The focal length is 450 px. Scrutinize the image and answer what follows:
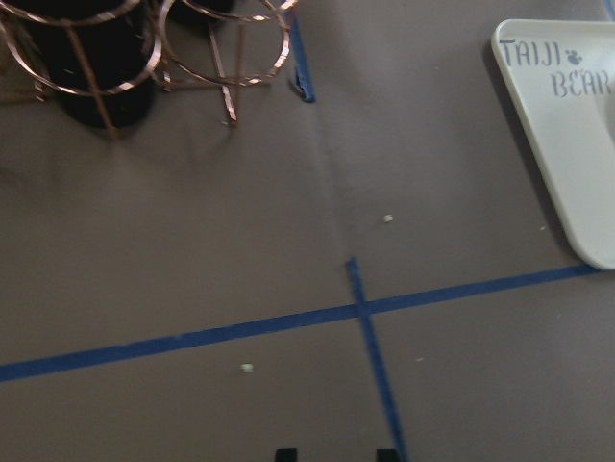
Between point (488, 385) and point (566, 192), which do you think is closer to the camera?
point (488, 385)

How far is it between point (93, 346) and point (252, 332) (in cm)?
10.1

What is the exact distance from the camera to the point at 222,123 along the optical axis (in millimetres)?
352

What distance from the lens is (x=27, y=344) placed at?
0.899 ft

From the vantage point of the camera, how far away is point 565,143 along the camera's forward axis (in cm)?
43.2

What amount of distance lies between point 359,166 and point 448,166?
3.29 inches

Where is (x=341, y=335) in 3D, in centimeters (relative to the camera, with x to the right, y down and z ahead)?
(2.4, 7.4, 32.4)

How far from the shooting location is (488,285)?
367 mm

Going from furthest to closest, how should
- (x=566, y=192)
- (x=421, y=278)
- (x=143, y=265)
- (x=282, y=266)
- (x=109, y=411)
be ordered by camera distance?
(x=566, y=192) → (x=421, y=278) → (x=282, y=266) → (x=143, y=265) → (x=109, y=411)

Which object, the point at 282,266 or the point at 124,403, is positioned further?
the point at 282,266

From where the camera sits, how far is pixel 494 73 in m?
0.444

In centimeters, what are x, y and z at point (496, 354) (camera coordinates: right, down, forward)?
(14.7, 9.5, 35.0)

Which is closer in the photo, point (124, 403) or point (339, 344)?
point (124, 403)

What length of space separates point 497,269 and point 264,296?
0.198 m

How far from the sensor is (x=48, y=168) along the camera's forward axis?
309mm

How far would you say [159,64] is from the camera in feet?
1.156

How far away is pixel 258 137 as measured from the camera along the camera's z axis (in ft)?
1.171

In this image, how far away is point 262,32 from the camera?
39.1 centimetres

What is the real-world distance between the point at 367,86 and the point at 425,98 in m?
0.056

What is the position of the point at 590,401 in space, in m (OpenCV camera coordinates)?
(0.227, 0.135, 0.357)

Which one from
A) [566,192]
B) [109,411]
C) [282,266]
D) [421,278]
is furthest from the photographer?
[566,192]

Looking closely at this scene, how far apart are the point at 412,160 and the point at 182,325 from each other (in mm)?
232

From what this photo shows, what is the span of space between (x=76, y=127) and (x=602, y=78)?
1.682 ft
